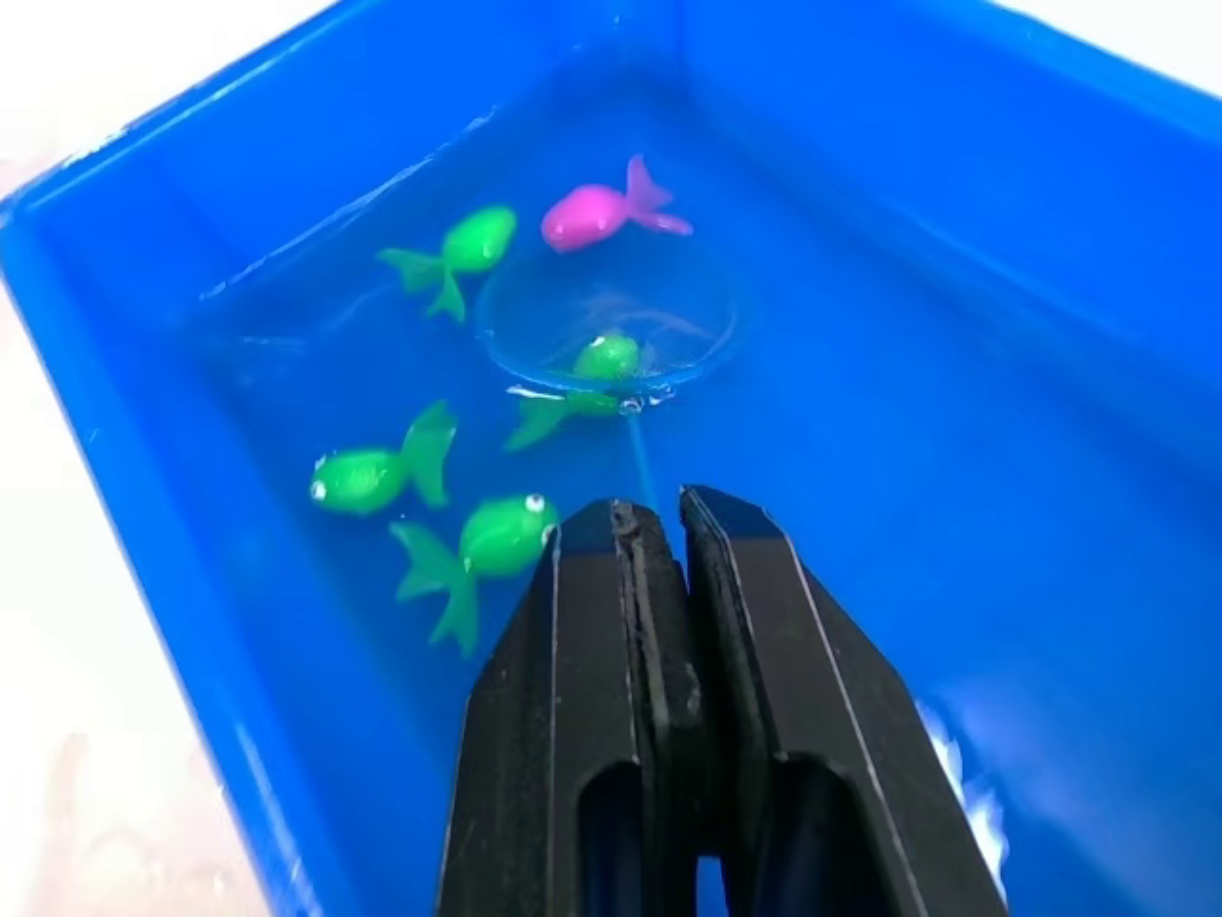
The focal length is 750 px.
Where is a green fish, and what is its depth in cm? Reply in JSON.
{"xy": [478, 243], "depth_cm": 21.3}
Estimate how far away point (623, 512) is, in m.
0.08
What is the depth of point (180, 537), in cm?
13.3
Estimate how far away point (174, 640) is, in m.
0.12
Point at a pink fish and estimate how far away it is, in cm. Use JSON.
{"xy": [592, 211], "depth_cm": 20.7}
